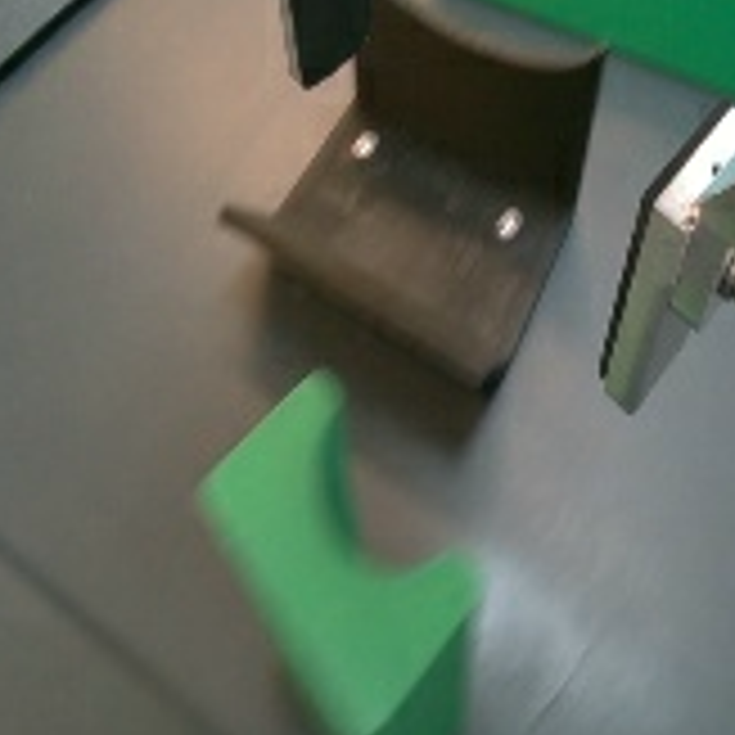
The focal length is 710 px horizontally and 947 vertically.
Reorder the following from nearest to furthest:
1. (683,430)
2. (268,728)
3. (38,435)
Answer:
1. (268,728)
2. (683,430)
3. (38,435)

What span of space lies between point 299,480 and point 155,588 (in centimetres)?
12.2

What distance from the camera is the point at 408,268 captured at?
12.15 inches

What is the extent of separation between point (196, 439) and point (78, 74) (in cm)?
18.8

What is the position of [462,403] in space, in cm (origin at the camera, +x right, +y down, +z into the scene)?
(3.9, 1.1, 28.7)

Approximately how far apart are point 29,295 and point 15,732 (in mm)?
159

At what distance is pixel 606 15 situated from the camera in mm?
358

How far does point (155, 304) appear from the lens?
0.318m

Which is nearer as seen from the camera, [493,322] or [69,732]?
[69,732]

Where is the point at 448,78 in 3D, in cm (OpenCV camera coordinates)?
(3.7, -9.8, 31.2)

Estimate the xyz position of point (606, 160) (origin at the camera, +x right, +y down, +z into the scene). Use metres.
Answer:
(0.119, -0.077, 0.337)

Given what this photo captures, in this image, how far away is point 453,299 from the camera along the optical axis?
30.0 centimetres

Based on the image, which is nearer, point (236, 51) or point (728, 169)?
point (728, 169)

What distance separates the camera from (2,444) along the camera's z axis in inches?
11.58

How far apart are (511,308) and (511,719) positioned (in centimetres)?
12.4

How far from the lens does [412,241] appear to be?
0.315 metres

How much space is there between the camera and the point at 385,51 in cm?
32.4

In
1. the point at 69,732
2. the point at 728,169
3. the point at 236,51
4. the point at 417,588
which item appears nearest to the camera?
the point at 728,169

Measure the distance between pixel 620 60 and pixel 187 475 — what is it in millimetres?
273

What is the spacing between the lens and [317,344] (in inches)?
11.96

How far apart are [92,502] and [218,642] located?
0.068 m

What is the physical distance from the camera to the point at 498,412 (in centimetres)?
28.5

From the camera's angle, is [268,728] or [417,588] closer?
[417,588]
